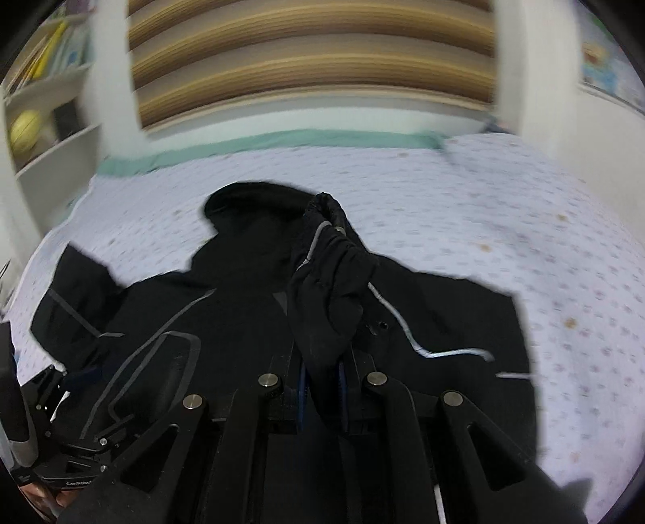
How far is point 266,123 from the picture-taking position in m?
0.77

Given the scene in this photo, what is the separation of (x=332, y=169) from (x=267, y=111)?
0.37 meters

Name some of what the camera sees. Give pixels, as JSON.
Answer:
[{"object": "bookshelf", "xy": [47, 108]}]

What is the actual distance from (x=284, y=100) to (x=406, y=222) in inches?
24.26

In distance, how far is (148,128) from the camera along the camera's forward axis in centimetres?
72.9

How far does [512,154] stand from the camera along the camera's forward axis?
46.4 centimetres

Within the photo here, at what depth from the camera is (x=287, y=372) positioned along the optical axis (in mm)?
82

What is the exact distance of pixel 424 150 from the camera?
2.265ft

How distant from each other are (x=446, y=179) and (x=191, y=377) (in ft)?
2.36

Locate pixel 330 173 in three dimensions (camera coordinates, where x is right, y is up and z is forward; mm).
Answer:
(22, 261, 648)

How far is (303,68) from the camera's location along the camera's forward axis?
1.963 ft

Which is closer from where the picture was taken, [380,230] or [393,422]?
[393,422]

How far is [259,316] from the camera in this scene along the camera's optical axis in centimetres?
34.3

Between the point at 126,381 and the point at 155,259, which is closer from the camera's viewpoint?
the point at 126,381

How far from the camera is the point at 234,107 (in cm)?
70.2

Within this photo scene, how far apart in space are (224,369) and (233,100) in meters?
0.84

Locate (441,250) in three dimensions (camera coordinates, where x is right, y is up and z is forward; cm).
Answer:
(22.2, 3.5, 42.2)

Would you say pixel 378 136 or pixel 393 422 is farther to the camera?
pixel 378 136
